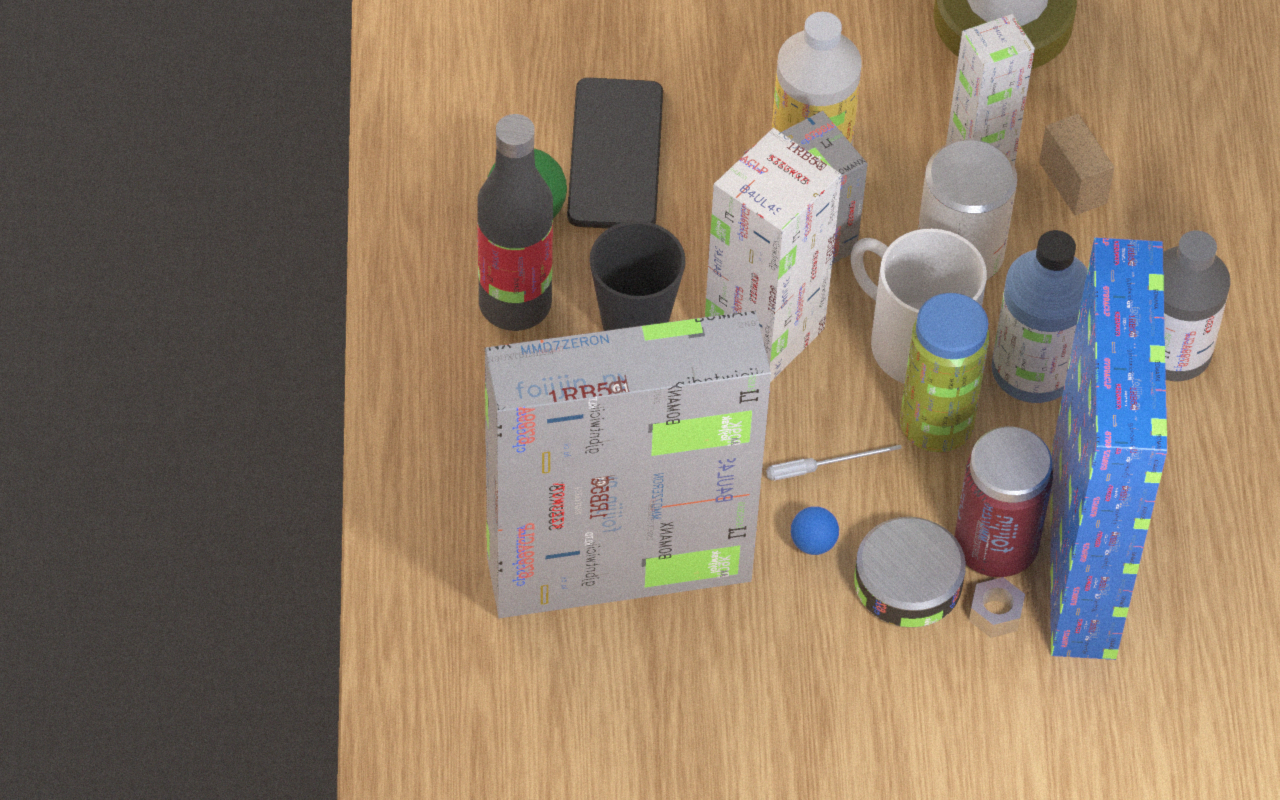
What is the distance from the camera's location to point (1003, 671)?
3.17 metres

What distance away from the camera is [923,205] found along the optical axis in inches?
131.03

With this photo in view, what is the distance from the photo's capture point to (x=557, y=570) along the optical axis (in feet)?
10.32

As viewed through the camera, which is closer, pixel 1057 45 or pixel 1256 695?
pixel 1256 695

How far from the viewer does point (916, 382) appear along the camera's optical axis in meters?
3.22

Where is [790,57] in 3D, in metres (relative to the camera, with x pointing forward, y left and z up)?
(3.353, -0.123, 0.280)

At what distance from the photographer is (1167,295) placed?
127.85 inches

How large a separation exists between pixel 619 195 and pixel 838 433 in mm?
288

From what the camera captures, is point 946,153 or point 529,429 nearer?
point 529,429

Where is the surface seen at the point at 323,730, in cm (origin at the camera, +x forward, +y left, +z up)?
(401.0, 31.0, -32.3)

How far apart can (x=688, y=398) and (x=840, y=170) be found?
38.0 cm

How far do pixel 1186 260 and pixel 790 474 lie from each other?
0.35 m

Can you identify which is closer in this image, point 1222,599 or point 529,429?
point 529,429

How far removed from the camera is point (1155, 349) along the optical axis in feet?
9.78

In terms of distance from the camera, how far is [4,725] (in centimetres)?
400.4

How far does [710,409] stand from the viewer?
299.4 centimetres

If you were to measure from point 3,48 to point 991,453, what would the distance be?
1695 mm
